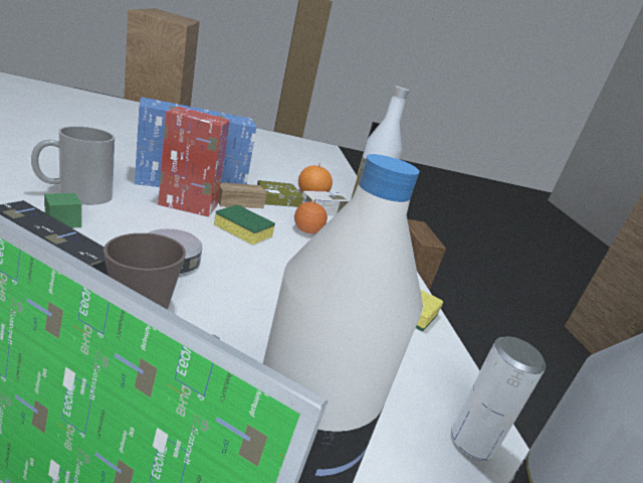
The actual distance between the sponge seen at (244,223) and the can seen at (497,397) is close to 50.4 cm.
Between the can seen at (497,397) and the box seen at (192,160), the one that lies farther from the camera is the box.
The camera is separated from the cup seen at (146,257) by 57.5 cm.
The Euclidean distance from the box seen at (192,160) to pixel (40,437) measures 55.1 cm.
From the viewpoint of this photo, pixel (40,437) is 30.5 cm away.
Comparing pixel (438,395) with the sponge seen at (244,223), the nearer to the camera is pixel (438,395).
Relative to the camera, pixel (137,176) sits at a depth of 87.3 cm.
